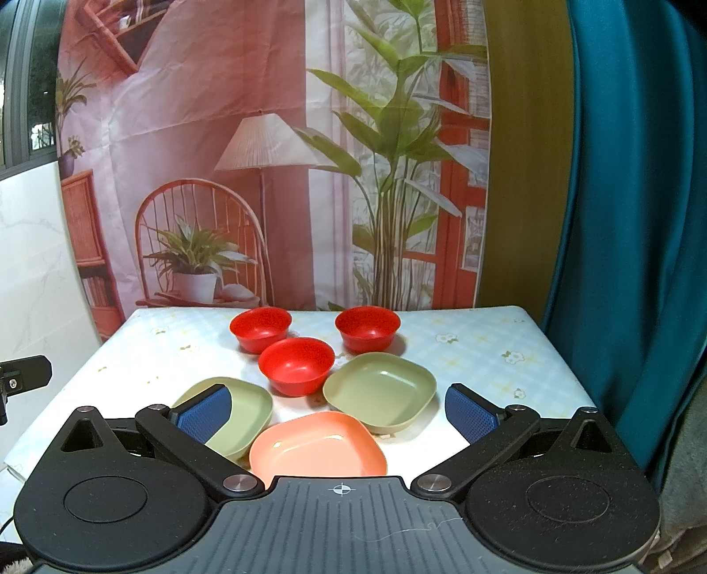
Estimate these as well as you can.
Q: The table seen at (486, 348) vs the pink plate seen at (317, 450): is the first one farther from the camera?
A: Yep
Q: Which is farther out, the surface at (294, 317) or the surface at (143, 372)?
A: The surface at (294, 317)
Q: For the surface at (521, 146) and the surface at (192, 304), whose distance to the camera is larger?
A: The surface at (192, 304)
